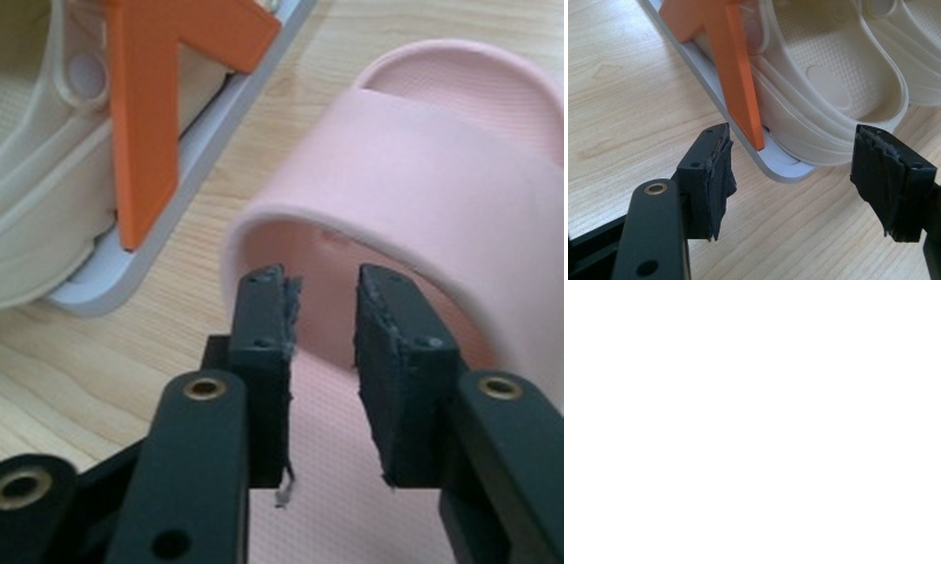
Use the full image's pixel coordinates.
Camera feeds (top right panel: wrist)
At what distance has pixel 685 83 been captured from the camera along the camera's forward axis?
0.662 ft

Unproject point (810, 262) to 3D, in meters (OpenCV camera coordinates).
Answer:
(0.035, 0.078, 0.158)

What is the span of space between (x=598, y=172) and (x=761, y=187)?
0.339 feet

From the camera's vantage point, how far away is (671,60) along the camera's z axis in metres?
0.209

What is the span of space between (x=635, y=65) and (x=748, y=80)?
10.7cm

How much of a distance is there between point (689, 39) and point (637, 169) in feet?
0.340

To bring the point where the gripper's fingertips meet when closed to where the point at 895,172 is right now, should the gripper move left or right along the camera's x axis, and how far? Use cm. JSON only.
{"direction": "right", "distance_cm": 2.8}

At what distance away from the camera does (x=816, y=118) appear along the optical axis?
14.2 centimetres

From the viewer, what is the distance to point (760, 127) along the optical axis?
0.542 feet

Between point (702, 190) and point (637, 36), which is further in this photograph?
point (637, 36)

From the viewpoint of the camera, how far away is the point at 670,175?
6.60 inches

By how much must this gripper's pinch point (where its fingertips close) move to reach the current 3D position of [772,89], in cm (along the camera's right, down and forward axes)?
(-0.4, -3.3, 4.5)

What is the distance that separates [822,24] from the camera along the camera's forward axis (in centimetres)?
19.3

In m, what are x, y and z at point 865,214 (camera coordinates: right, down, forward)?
(0.081, 0.054, 0.180)

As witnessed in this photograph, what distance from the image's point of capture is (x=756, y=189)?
17.4 cm

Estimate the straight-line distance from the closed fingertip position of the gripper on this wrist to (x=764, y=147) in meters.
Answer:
0.066

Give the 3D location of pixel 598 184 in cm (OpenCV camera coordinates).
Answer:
(-9.4, 2.7, 15.8)

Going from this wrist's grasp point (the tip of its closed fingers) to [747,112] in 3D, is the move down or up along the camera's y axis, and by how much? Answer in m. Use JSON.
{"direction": "up", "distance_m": 0.019}

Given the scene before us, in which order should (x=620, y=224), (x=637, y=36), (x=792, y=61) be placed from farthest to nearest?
(x=637, y=36) > (x=792, y=61) > (x=620, y=224)

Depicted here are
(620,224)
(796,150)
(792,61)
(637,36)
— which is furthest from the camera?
(637,36)

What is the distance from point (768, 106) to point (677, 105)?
73 millimetres

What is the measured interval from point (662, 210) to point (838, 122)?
0.106 m

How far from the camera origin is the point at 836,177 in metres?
0.189

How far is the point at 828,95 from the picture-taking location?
0.168m

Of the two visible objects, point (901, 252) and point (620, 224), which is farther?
point (901, 252)

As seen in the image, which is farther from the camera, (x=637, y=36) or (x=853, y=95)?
(x=637, y=36)

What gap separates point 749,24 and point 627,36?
0.403 ft
